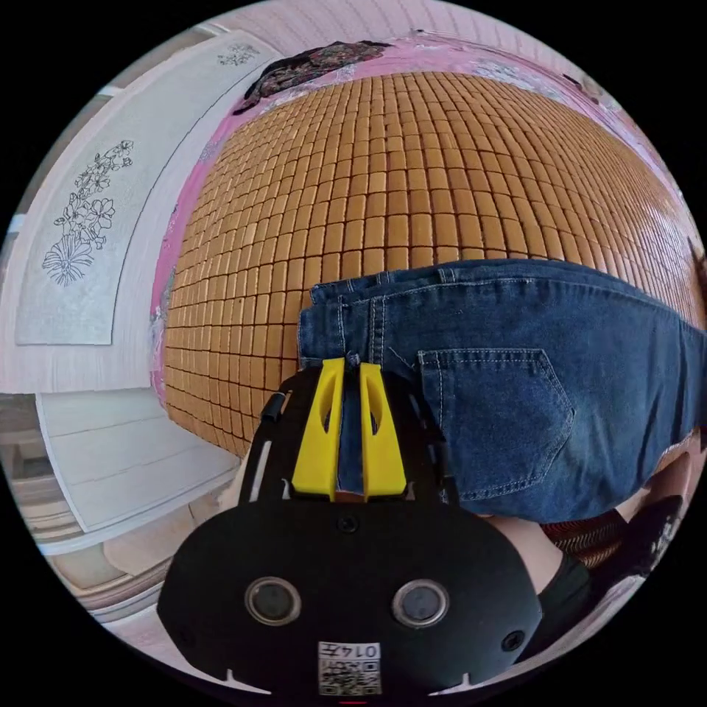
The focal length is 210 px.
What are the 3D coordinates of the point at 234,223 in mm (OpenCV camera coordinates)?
(-235, -262, 304)

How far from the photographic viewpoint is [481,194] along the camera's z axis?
0.184 m

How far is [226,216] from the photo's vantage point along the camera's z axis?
1.035 ft

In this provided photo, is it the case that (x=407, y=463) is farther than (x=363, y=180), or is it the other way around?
(x=363, y=180)

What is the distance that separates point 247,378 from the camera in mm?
288

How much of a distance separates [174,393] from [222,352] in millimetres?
223

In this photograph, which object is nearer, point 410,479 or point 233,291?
point 410,479

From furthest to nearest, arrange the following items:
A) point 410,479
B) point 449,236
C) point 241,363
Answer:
1. point 241,363
2. point 449,236
3. point 410,479

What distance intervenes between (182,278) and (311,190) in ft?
1.173

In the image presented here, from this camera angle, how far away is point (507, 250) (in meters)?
0.181

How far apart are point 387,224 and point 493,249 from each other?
129 millimetres

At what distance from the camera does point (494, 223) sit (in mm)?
183

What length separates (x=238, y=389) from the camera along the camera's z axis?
29.6 centimetres

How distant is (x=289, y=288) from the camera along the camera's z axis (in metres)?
0.264

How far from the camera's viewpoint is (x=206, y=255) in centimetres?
32.7

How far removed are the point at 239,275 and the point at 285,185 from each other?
7.06 inches

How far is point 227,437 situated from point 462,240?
0.461 metres

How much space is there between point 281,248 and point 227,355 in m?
0.190

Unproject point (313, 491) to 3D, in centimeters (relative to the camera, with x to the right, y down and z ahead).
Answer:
(-1.4, 4.2, 5.9)

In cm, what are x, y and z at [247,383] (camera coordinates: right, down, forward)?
(-16.8, 3.4, 28.8)

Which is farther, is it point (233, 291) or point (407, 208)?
point (233, 291)

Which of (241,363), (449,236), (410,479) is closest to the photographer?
(410,479)

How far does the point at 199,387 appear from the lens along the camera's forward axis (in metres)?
0.329
